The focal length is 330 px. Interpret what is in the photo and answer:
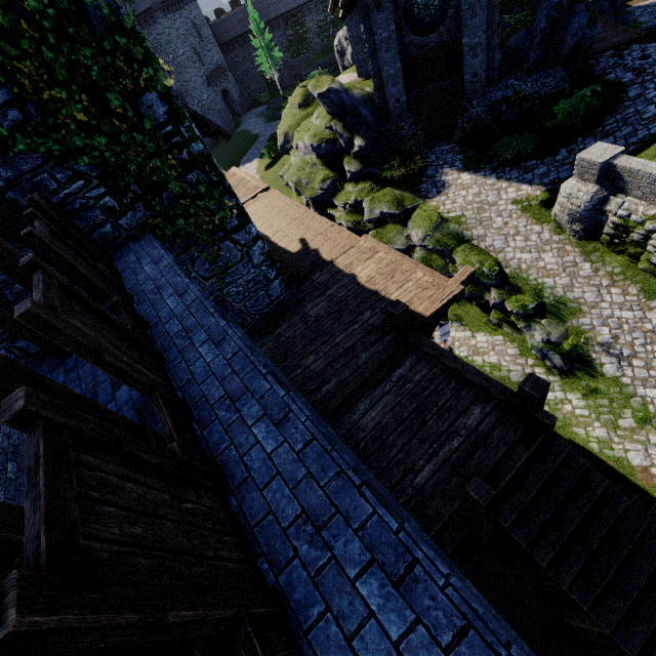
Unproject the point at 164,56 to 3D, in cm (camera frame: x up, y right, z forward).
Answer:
(3407, -2054, 4122)

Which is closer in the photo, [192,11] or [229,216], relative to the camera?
[229,216]

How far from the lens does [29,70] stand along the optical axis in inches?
199

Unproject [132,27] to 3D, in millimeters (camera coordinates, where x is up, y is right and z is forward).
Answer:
(5019, -3258, 5473)

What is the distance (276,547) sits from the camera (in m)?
2.37

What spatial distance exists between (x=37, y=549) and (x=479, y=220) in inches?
674

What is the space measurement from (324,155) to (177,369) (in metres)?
19.5

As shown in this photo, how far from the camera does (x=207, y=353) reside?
155 inches

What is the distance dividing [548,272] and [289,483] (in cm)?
1431

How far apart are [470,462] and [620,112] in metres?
16.9

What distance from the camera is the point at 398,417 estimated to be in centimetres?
684

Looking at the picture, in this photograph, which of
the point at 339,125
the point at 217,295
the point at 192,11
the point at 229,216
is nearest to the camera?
the point at 229,216

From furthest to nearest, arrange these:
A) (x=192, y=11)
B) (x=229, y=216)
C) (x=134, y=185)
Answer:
(x=192, y=11), (x=229, y=216), (x=134, y=185)

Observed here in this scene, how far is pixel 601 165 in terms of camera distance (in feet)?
37.8

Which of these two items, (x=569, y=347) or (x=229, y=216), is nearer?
(x=229, y=216)

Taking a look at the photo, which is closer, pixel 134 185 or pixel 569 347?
pixel 134 185

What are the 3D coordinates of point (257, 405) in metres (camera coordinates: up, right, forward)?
(-0.76, -0.69, 3.21)

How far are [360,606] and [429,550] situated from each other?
539mm

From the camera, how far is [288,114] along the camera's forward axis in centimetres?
2589

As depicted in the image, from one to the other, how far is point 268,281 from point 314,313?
1.61 meters

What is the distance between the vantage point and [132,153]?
6258 mm

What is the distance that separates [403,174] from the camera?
1847cm

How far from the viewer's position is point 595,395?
11070 mm
